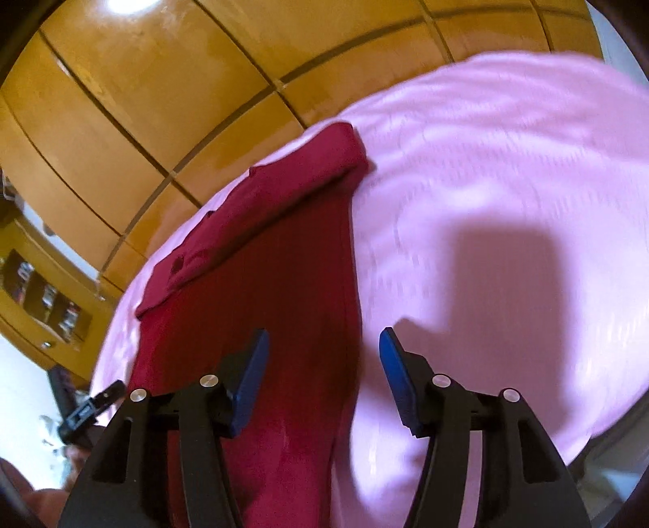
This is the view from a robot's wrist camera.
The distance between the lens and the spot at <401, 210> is 0.191 m.
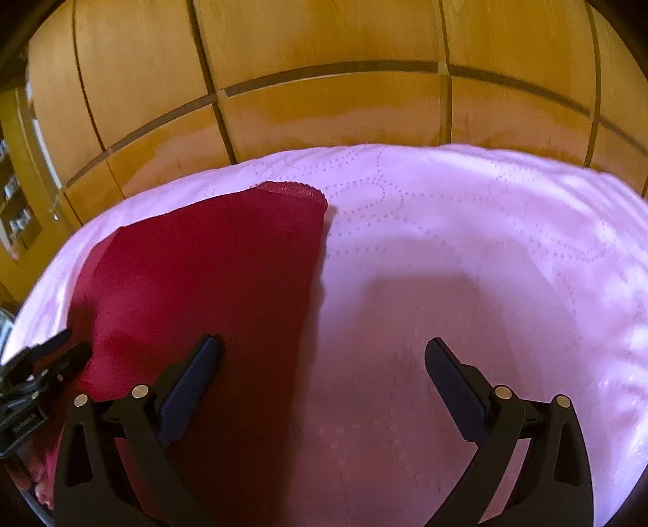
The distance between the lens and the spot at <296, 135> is 0.391 m.
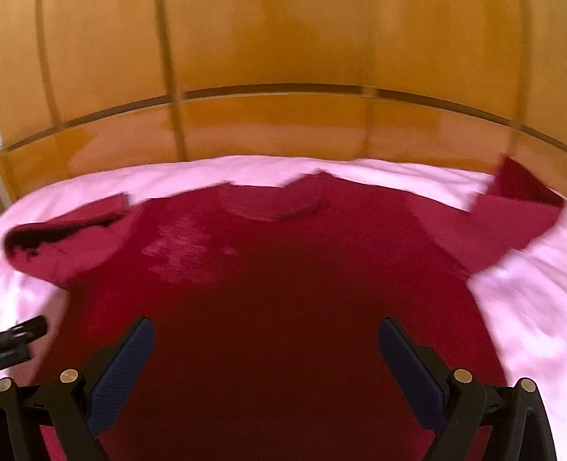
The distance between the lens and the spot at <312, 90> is 0.480 m.
